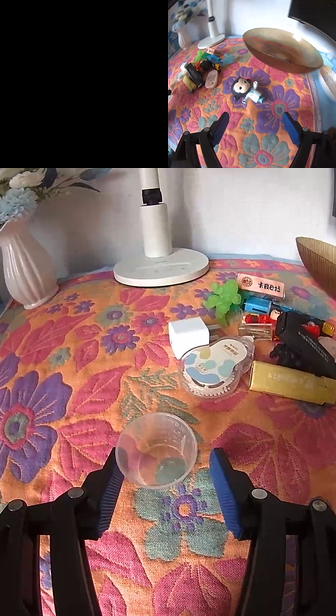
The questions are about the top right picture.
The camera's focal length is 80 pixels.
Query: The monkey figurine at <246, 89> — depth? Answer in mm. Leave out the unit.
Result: 145
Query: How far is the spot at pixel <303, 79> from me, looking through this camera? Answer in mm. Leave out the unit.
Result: 205
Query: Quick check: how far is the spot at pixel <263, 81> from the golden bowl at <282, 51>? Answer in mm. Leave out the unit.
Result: 183
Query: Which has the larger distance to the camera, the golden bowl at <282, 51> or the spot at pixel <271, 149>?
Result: golden bowl at <282, 51>
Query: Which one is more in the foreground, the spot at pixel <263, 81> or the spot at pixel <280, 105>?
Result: spot at pixel <280, 105>
